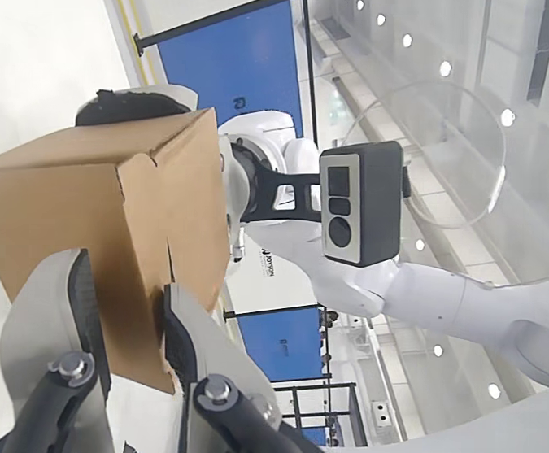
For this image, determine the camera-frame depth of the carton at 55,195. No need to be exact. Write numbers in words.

one hundred ten millimetres

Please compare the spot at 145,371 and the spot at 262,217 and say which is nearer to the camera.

the spot at 145,371

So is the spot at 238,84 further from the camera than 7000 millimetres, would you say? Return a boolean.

false

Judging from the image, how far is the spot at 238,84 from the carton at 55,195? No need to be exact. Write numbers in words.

three thousand fifty-seven millimetres

